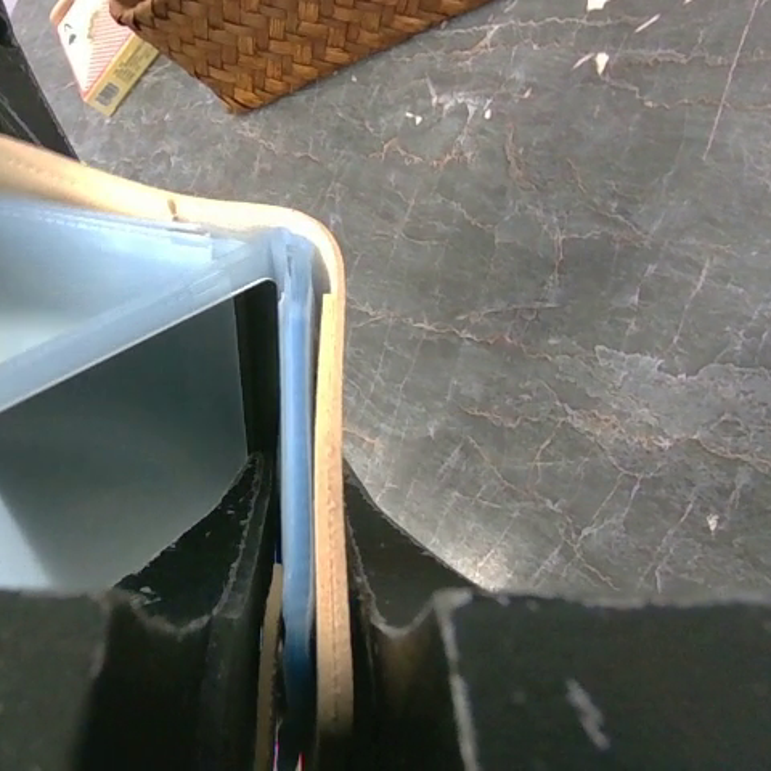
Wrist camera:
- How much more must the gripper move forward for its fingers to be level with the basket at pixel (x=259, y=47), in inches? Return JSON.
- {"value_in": 8.9}
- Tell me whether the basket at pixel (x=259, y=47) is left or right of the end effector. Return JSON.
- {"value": "left"}
